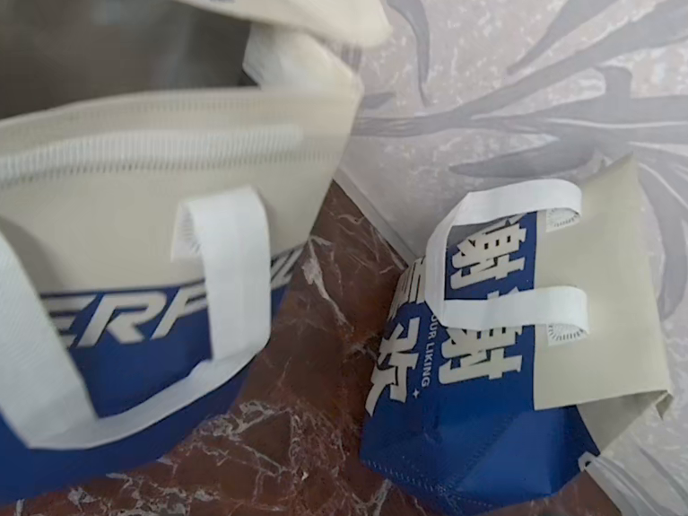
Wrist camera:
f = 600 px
Depth reading at the takeout bag at (96, 201)? No need to be exact.
Its depth is about 175 mm.
Tell me the distance between the camera and the point at (212, 305). No need to be exact.
Its depth is about 208 mm.
Does the gap between the lens and the point at (4, 223) exceed 410 mm? Return a boolean.
False
I'd like to know which is nearer the camera: the point at (452, 117) or the point at (662, 479).
The point at (452, 117) is closer to the camera.
